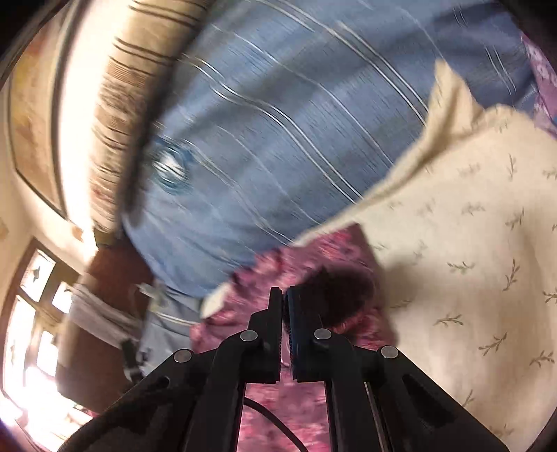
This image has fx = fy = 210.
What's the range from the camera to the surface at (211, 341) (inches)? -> 15.2 inches
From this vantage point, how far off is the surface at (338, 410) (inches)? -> 1.7 inches
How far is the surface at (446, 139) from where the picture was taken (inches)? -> 8.2 inches
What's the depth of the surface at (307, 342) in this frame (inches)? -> 3.0 inches
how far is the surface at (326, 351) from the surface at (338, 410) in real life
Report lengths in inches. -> 1.1 inches
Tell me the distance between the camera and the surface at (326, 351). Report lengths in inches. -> 2.7 inches
